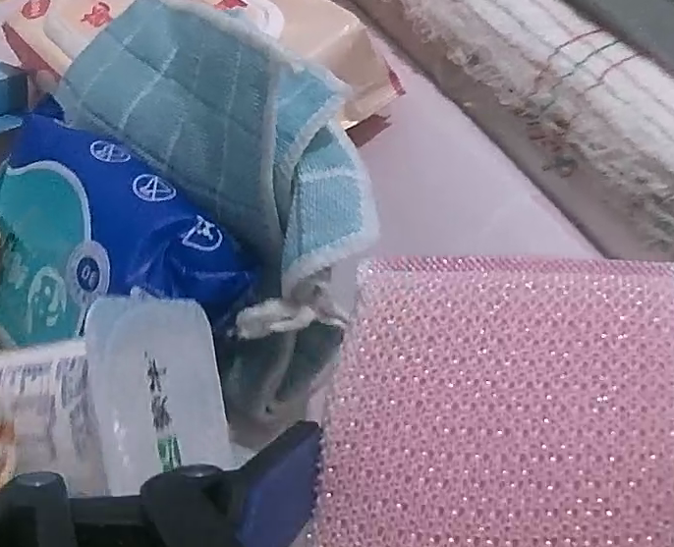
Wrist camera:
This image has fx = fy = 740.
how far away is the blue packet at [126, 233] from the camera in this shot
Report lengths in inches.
Approx. 9.0 in
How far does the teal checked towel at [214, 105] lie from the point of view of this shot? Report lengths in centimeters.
Approx. 24.3 cm
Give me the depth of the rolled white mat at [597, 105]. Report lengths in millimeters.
Approx. 294 mm
